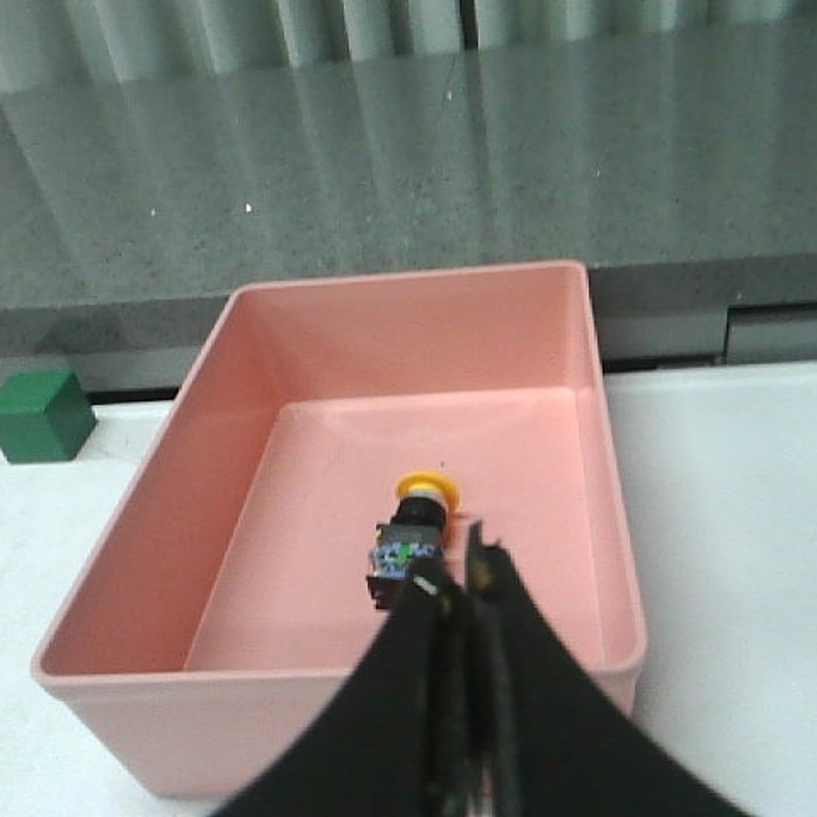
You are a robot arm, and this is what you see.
**Question:** Are the gripper fingertips closer than 0.95 m to the pink box at pixel (x=218, y=617)? (Y/N)
**Answer:** Y

